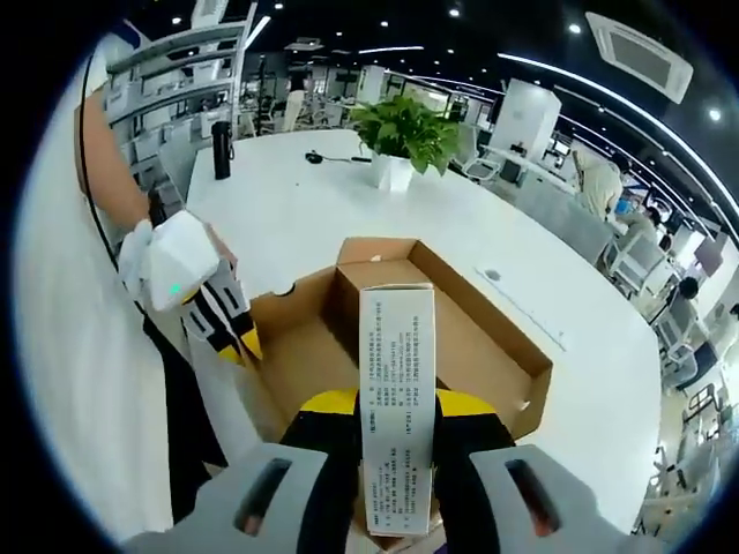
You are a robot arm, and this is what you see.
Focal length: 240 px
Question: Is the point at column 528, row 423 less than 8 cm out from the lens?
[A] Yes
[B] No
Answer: [B]

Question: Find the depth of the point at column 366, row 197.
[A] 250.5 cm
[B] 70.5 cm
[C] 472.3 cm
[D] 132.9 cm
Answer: [B]

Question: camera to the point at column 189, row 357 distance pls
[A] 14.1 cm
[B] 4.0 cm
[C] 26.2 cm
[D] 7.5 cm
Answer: [C]

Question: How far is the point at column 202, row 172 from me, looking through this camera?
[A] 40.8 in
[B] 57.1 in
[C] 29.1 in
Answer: [C]

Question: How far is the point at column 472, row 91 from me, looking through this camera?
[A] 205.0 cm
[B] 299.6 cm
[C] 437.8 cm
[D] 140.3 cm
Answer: [C]

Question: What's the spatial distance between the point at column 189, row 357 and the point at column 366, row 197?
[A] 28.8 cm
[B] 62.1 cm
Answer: [B]

